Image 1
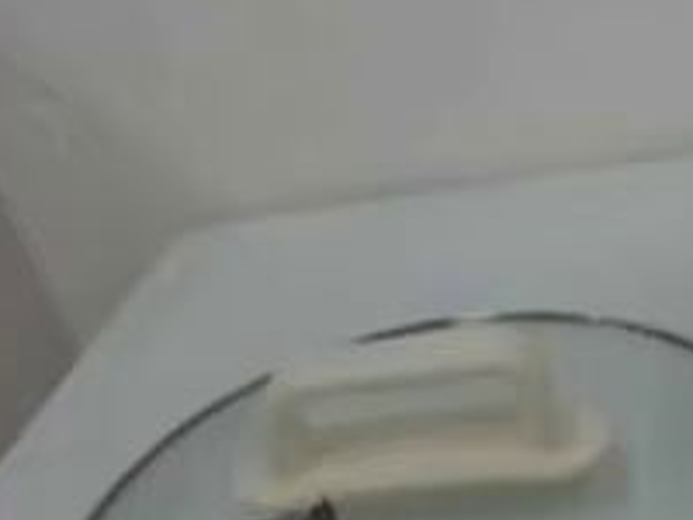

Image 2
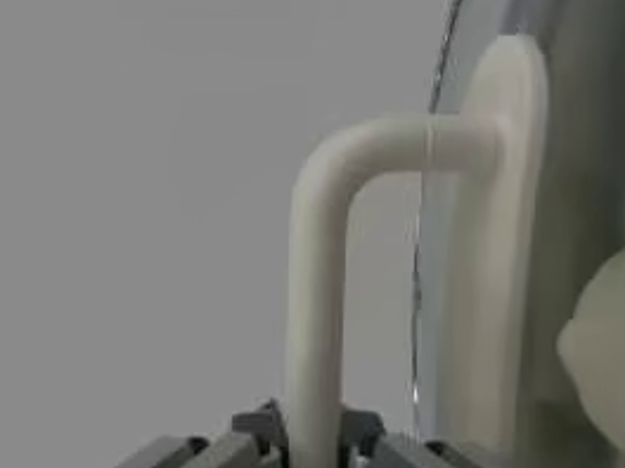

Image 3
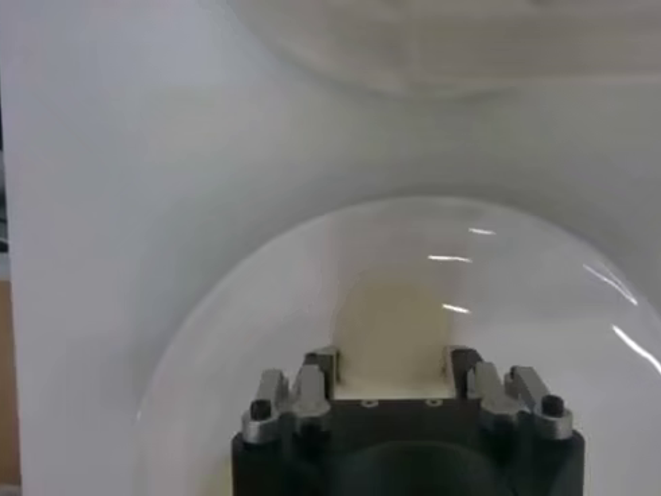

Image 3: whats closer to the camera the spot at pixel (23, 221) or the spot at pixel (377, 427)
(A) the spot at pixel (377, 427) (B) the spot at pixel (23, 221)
A
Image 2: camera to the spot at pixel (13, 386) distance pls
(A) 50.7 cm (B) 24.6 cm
A
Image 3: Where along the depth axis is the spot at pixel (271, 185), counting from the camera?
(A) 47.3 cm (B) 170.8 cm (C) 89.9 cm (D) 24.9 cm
D
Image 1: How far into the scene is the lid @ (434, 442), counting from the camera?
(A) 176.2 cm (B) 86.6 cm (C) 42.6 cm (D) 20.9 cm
C
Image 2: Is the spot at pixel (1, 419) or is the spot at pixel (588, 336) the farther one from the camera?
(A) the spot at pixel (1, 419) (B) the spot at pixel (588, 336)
A
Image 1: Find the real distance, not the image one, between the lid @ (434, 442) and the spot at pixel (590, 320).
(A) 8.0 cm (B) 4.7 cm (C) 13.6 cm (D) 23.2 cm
C
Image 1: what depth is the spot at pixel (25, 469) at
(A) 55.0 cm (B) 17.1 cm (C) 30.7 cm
A
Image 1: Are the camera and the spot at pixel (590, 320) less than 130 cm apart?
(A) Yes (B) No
A
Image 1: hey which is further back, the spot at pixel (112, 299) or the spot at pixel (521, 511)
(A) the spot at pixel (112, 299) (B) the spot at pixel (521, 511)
A
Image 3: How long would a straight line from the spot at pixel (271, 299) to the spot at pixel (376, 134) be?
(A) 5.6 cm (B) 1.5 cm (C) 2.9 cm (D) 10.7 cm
D
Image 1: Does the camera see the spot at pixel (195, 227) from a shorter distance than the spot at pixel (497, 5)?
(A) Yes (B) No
B
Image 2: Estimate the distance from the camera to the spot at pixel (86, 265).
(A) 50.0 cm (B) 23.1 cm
A
